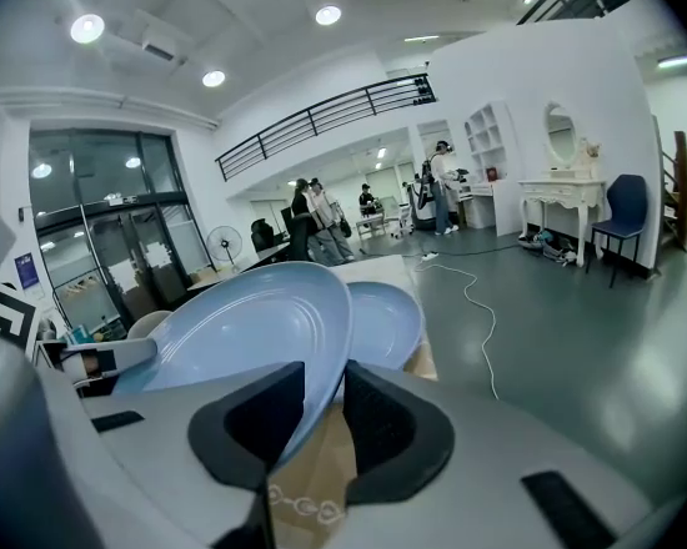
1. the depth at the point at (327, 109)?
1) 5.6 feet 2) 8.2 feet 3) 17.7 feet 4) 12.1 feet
4)
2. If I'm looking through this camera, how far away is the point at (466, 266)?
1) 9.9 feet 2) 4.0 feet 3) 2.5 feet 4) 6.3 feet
4)
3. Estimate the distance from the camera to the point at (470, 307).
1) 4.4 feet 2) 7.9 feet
1)
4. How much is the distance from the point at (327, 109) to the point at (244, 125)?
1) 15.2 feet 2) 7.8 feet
2)
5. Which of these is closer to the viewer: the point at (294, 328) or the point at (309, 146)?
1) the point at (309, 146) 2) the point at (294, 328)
2)
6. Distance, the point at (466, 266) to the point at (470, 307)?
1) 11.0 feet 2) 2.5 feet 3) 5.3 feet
2)
